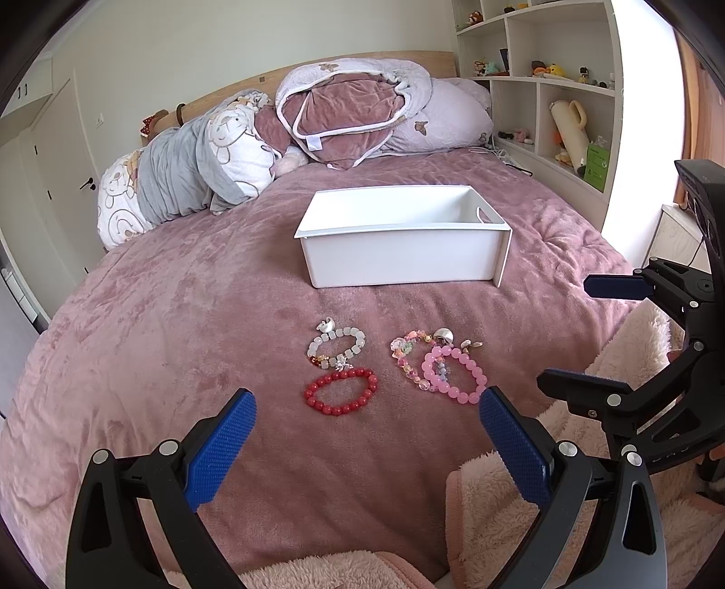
- i need the depth for the point at (176, 423)
(Unit: inches)
- 8.8 inches.
- What distance is the point at (241, 292) from the camera at, in inches?
- 15.2 inches.
- Can you measure the point at (144, 203) to the point at (176, 423), in inches?
- 43.2 inches.
- Say how far the rolled duvet @ (345, 113) is from the point at (241, 292). (Unit: inches)
- 30.4 inches.
